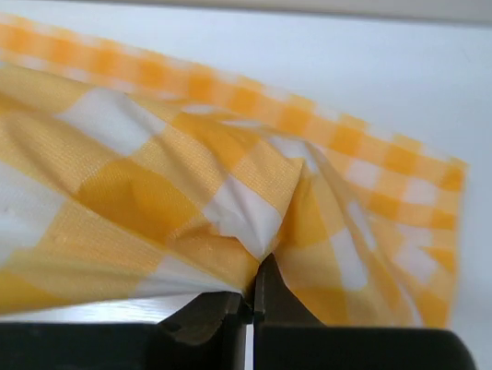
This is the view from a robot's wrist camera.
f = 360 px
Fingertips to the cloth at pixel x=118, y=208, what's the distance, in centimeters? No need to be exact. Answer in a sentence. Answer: Measured from the fingertips, the cloth at pixel x=118, y=208 is 8 cm away.
